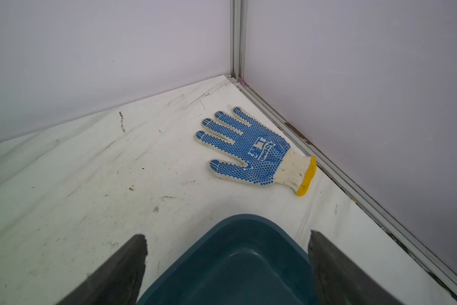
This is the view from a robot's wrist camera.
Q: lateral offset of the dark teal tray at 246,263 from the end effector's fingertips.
1.1 inches right

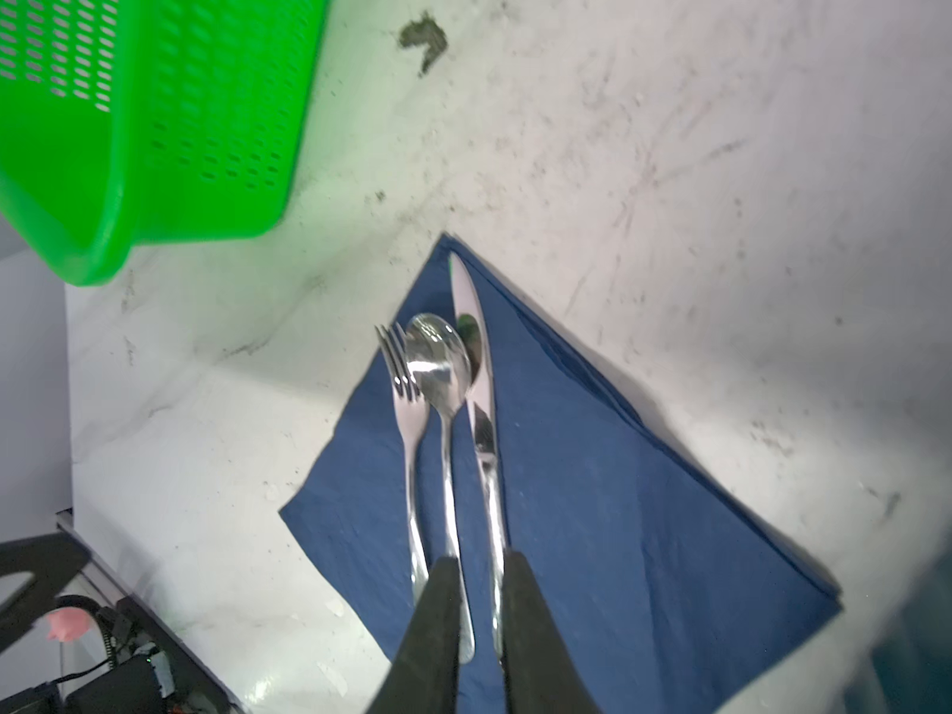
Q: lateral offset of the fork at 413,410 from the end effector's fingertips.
1.2 inches left

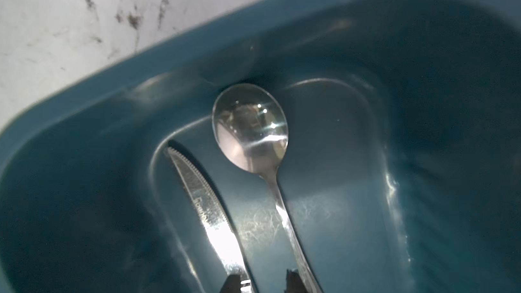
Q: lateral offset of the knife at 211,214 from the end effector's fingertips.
1.1 inches left

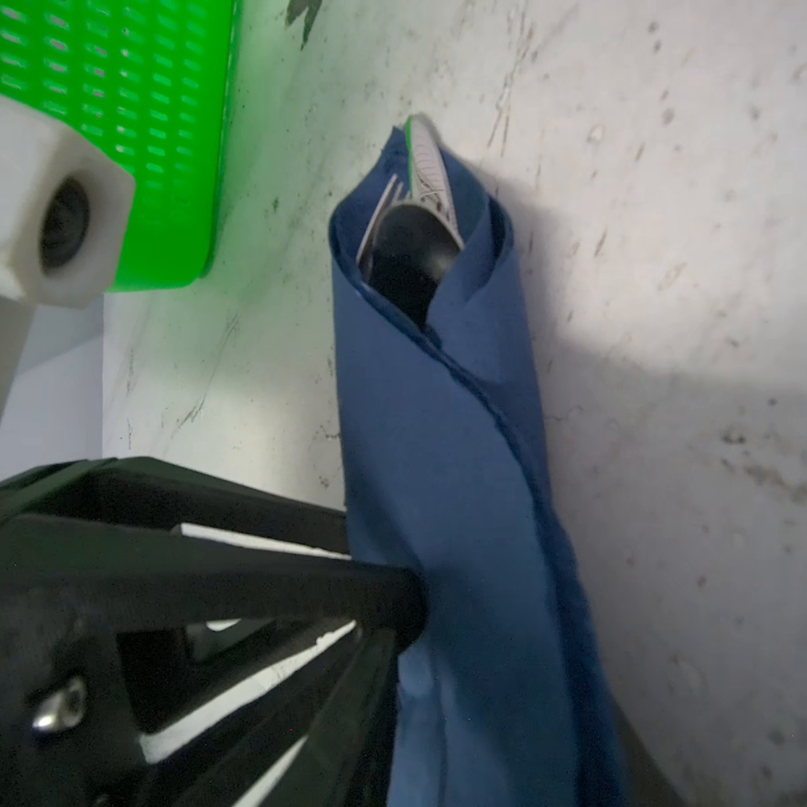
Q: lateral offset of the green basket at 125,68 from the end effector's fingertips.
5.7 inches left

